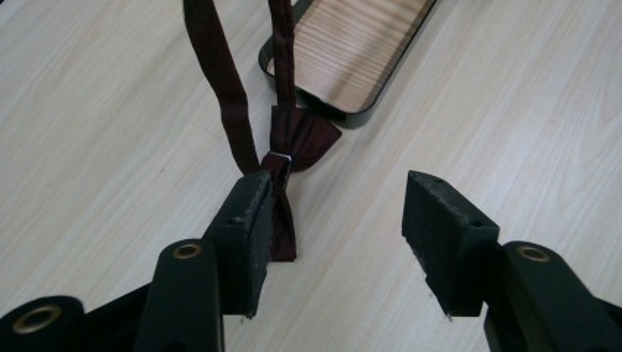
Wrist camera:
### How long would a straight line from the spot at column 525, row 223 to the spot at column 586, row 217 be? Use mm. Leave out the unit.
43

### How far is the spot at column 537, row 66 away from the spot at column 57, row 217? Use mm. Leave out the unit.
412

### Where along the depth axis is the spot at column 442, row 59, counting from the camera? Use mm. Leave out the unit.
268

